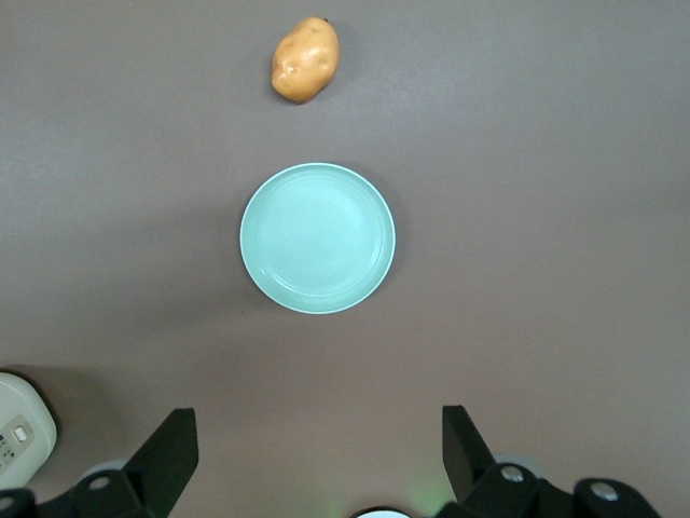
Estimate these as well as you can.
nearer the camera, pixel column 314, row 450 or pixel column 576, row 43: Pixel column 576, row 43
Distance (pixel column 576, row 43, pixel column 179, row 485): 0.60 m
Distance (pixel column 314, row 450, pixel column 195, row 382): 0.21 m
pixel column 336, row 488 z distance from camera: 0.67 m
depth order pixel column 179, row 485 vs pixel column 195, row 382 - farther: Pixel column 195, row 382
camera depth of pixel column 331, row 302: 0.56 m
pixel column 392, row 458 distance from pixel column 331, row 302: 0.29 m
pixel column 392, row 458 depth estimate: 0.66 m
